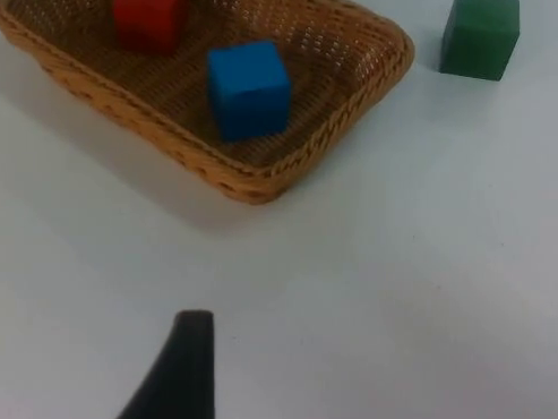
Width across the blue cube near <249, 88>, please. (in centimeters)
6.2 cm.

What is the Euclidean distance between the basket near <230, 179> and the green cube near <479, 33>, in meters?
0.250 m.

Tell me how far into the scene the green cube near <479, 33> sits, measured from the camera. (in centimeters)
54.4 cm.

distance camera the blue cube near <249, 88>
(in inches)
19.1 in.

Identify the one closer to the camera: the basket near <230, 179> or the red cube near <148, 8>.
The basket.

